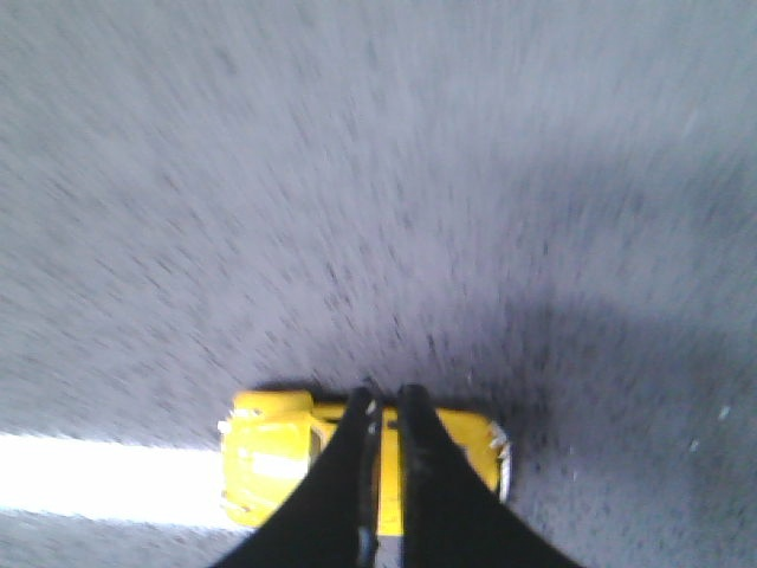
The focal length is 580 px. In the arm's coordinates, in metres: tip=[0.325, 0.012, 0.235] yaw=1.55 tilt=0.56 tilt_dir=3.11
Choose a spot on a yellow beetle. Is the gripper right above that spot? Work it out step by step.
Yellow beetle: at (275, 432)
Going straight down, the gripper lands at: (382, 409)
Error right in the image ≈ -0.039 m
Error up in the image ≈ -0.006 m
Image right, in the arm's axes = (cos(yaw), sin(yaw)) = (cos(1.55), sin(1.55)) = (0.021, 1.000)
Image up, in the arm's axes = (-sin(yaw), cos(yaw)) = (-1.000, 0.021)
Move = error right × image right + error up × image up = -0.039 × (0.021, 1.000) + (-0.006) × (-1.000, 0.021) = (0.005, -0.039) m
Target = tip + move = (0.325, 0.012) + (0.005, -0.039) = (0.330, -0.027) m
Distance to move = √(0.005² + (-0.039)²) = 0.039 m
Lined up (within 0.02 m)? 0.039 ≥ 0.02, so no
